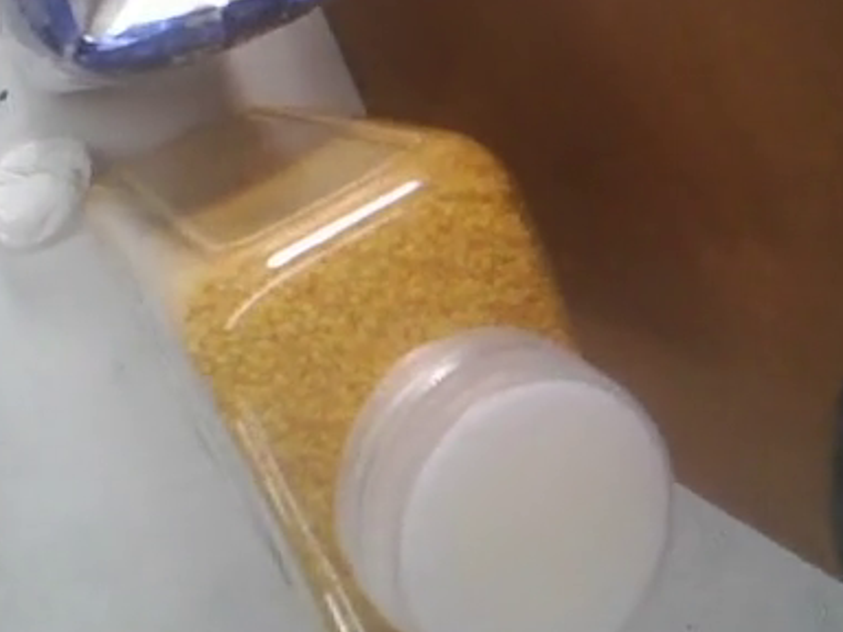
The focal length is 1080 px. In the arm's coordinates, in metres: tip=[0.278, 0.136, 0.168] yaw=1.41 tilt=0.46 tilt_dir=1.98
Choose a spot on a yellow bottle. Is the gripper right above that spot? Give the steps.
Yellow bottle: at (464, 486)
Going straight down, the gripper lands at: (372, 467)
Gap right in the picture ≈ 0.009 m
Gap up in the picture ≈ -0.002 m
Picture right, in the arm's axes = (cos(yaw), sin(yaw)) = (cos(1.41), sin(1.41)) = (0.160, 0.987)
Picture up, in the arm's axes = (-sin(yaw), cos(yaw)) = (-0.987, 0.160)
Move = gap right × picture right + gap up × picture up = 0.009 × (0.160, 0.987) + (-0.002) × (-0.987, 0.160) = (0.003, 0.009) m
New position = tip + move = (0.278, 0.136) + (0.003, 0.009) = (0.281, 0.145) m
Length of the move = √(0.003² + 0.009²) = 0.009 m
Lined up (within 0.02 m)? 0.009 < 0.02, so yes
